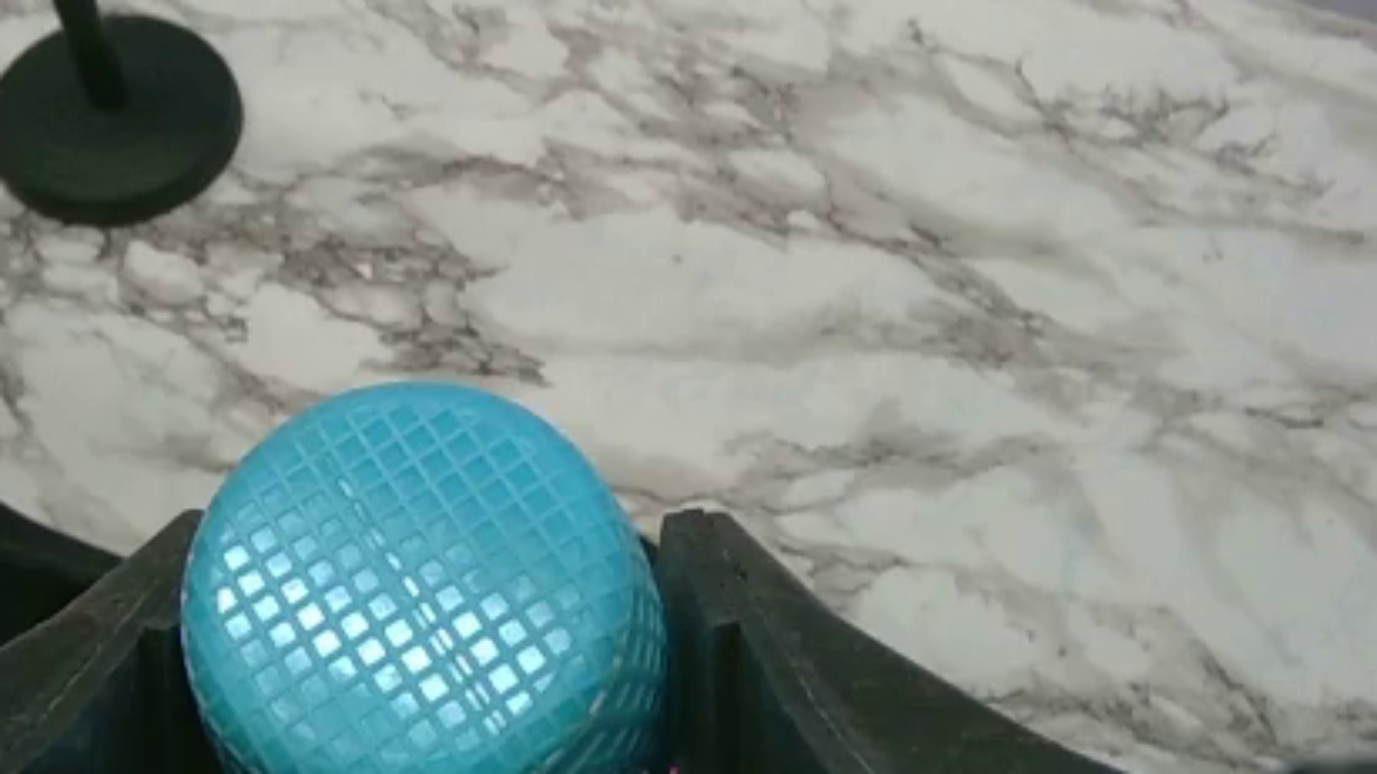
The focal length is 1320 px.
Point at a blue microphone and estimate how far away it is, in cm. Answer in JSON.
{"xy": [427, 648], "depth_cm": 10.8}
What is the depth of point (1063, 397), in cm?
52.4
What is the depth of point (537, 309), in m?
0.539
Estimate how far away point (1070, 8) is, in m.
0.630
